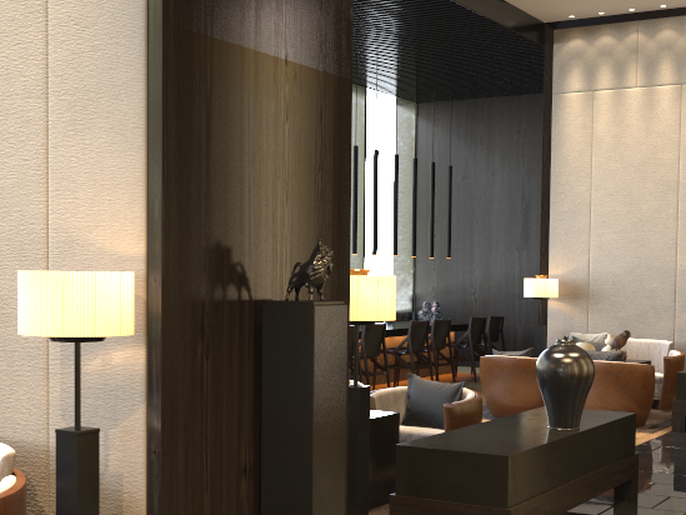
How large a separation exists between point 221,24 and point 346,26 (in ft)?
2.93

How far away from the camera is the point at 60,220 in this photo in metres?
4.13

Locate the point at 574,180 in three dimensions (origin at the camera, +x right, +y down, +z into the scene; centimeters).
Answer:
(258, -85, 1238)

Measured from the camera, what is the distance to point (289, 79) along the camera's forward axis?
451cm

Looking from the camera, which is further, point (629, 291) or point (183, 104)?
point (629, 291)

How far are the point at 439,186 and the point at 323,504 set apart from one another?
12.7 metres

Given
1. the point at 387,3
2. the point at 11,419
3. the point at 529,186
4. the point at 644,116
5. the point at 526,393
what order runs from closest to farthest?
the point at 11,419 → the point at 526,393 → the point at 387,3 → the point at 644,116 → the point at 529,186

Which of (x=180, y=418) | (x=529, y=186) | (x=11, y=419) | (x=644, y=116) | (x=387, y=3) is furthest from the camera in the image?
(x=529, y=186)

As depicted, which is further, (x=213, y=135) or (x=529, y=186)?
(x=529, y=186)

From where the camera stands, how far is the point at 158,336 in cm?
385

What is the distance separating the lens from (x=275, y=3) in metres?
4.43

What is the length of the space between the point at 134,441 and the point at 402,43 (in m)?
9.33

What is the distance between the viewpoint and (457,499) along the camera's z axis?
501cm

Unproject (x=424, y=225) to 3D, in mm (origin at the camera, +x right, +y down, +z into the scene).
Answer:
(1225, -473, 16730)

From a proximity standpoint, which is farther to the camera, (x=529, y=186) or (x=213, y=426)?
(x=529, y=186)

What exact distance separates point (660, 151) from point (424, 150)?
5350 mm

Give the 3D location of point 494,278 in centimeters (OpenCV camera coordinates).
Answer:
(220, 31, 1611)

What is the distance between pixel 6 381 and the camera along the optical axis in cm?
427

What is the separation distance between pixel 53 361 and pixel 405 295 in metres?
12.8

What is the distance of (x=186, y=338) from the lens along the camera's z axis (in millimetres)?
3950

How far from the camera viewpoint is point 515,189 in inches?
629

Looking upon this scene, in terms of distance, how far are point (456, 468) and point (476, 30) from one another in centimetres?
773

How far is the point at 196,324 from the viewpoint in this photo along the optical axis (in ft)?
13.1
